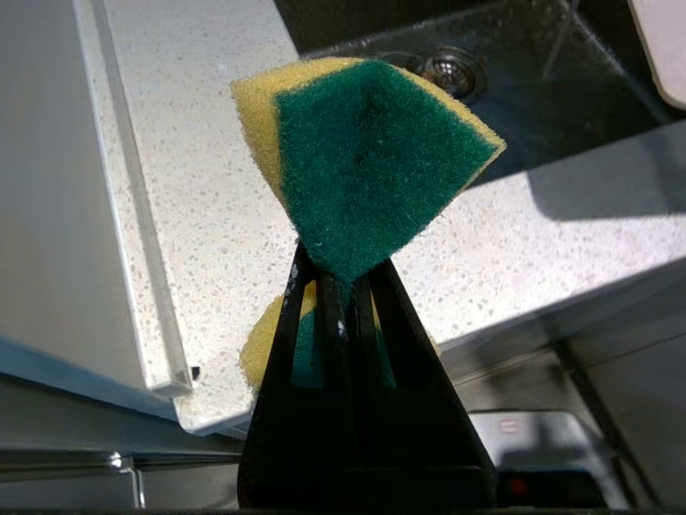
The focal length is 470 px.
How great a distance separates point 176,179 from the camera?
0.354m

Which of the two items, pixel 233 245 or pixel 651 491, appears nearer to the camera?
pixel 233 245

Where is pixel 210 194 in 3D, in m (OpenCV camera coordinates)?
(-0.103, -0.048, 0.350)

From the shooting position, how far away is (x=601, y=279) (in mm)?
333

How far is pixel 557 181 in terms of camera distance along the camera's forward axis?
363 millimetres

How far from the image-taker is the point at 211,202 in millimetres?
347

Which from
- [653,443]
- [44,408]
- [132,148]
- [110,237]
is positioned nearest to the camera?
[44,408]

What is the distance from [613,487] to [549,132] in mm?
646

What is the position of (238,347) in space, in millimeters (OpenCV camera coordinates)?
(-71, 60, 304)

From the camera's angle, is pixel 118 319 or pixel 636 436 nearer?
pixel 118 319

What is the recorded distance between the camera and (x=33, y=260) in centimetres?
16.6

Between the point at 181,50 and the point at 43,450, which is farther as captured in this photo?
the point at 181,50

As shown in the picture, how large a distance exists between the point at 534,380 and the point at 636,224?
0.821 meters

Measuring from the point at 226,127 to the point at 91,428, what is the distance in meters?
0.246

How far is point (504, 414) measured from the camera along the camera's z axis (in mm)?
909

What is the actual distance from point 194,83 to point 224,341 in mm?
233

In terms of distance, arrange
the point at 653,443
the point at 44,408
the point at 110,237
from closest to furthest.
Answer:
the point at 44,408 < the point at 110,237 < the point at 653,443

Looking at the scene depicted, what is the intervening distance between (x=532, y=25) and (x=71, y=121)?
71.3cm

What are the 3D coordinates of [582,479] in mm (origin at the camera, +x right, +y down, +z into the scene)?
(428, 400, 867)

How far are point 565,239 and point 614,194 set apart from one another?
0.056 metres

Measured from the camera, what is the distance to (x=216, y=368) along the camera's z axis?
29.8cm

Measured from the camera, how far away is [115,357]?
0.213 metres

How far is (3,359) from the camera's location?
0.143 m
